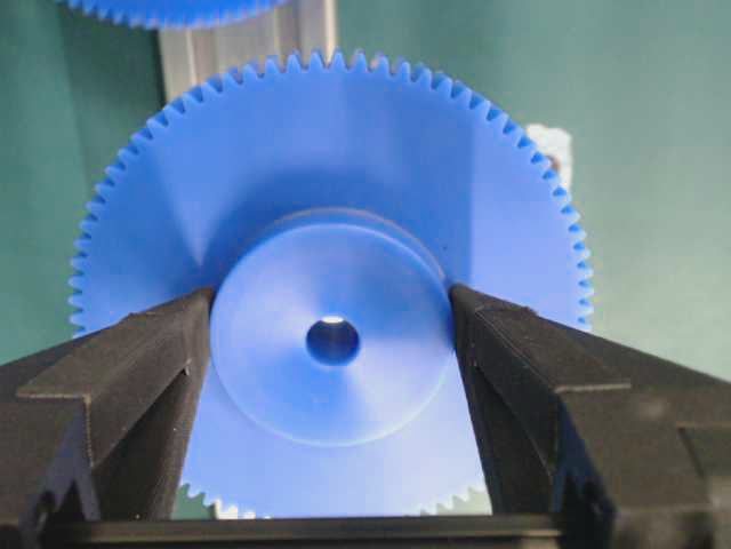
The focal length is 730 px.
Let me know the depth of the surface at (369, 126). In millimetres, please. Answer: Roughly 156mm from the viewpoint.
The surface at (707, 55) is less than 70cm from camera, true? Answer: yes
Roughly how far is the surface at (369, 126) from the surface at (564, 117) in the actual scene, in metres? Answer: Approximately 0.16m.
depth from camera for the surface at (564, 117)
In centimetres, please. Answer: Depth: 29cm.
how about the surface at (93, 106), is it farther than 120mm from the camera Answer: yes
